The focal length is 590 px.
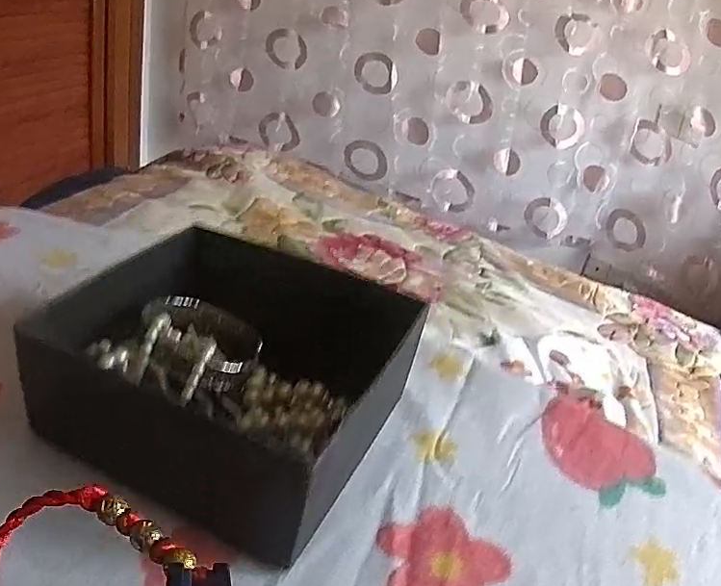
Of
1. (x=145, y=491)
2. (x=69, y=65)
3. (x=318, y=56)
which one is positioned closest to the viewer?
(x=145, y=491)

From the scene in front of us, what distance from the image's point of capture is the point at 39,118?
3.449 feet

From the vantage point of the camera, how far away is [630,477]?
28.6cm

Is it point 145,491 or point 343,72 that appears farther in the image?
point 343,72

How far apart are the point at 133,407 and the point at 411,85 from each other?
1932 mm

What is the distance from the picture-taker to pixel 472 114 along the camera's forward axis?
1926 millimetres

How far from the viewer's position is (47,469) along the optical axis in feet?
0.665

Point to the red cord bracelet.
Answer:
(47,558)

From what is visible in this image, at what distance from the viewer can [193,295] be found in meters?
0.299

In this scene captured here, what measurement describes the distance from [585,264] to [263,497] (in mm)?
2015

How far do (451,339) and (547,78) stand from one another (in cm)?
127.9

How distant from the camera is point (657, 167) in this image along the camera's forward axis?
179.1 centimetres

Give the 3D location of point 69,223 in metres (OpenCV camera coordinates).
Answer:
(-0.215, -0.061, 0.414)

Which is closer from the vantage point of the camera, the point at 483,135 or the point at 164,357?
the point at 164,357

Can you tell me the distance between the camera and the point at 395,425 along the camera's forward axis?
277 mm

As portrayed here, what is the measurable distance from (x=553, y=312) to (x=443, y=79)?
1.081 metres

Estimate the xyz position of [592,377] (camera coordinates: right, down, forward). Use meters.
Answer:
(0.391, 0.117, 0.933)

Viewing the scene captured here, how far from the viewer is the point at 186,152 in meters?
1.380
